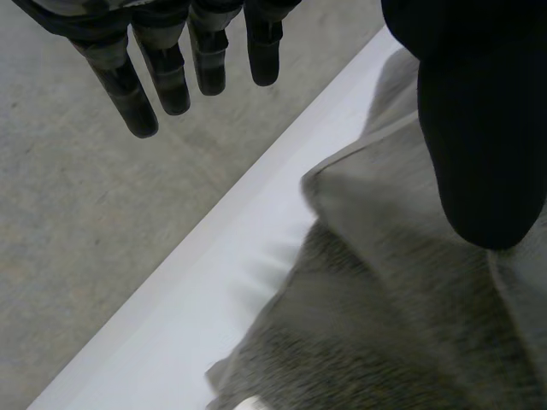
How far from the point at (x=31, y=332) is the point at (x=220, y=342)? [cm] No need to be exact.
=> 42 cm.
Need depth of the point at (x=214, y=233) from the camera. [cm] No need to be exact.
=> 47 cm.
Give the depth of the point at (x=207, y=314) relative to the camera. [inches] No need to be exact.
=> 12 in.
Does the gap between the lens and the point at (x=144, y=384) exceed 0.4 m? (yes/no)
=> No.
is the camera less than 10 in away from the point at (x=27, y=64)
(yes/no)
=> No.
